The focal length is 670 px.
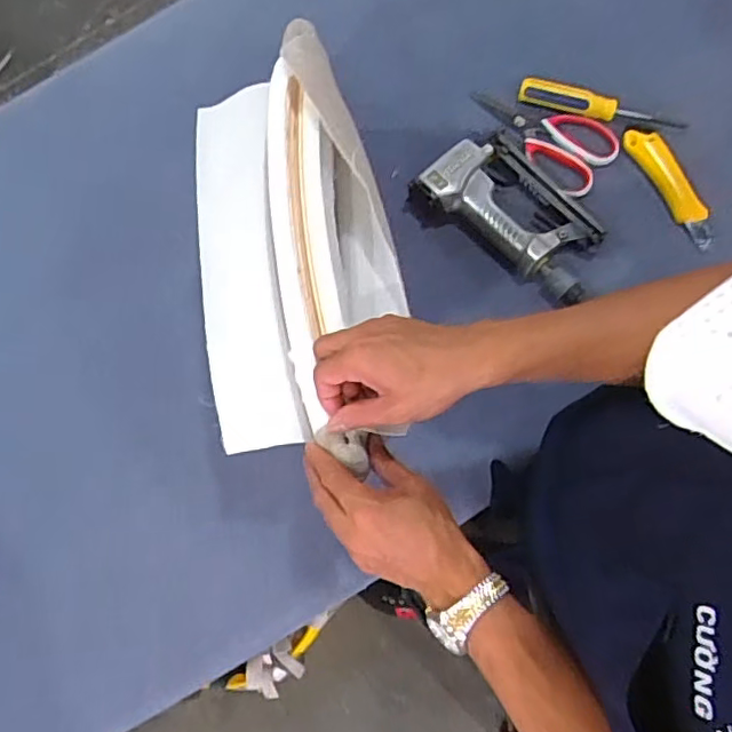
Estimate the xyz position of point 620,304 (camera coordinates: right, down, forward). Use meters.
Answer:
(0.179, -0.043, 0.469)

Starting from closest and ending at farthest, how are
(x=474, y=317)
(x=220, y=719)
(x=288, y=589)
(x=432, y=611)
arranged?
(x=432, y=611) → (x=288, y=589) → (x=474, y=317) → (x=220, y=719)

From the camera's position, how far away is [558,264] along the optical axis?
75.0 centimetres

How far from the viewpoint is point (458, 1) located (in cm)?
87.3

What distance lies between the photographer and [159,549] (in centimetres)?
74.3

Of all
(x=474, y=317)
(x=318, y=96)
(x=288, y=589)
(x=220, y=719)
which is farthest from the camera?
(x=220, y=719)

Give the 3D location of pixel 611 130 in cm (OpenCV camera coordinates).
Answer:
(28.6, -27.4, 77.6)

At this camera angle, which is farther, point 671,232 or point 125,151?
point 125,151

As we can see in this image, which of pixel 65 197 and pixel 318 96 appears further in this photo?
pixel 65 197

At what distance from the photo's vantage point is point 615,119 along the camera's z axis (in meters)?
0.775

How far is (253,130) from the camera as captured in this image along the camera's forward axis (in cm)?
69.7

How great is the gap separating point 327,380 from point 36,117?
0.671 m

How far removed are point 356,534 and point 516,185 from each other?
0.465m

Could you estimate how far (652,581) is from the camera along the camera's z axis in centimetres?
32.2

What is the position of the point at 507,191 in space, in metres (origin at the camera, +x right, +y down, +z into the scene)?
(0.162, -0.200, 0.763)

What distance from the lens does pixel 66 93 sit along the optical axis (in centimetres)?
89.8

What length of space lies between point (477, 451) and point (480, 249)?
22.9 cm

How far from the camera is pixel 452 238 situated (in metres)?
0.776

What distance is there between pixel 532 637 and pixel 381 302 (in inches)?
11.24

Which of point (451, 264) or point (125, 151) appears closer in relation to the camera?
point (451, 264)

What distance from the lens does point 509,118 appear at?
791 mm

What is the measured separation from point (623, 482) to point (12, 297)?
72.9 centimetres

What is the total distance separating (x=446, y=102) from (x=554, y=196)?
0.187 meters
